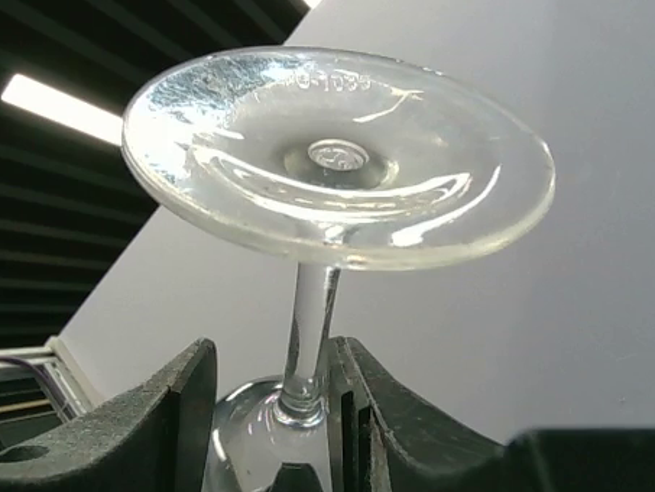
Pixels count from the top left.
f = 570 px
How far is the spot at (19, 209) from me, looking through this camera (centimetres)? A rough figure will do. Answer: 222 centimetres.
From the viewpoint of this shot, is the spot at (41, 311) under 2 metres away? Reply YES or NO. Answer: NO.
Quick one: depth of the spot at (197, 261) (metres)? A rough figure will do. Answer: 0.73 metres.
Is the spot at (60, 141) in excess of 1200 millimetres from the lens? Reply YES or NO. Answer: YES.
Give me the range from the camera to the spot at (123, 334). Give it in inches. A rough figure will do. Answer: 30 inches.
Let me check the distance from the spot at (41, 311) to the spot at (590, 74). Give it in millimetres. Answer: 2772 millimetres.
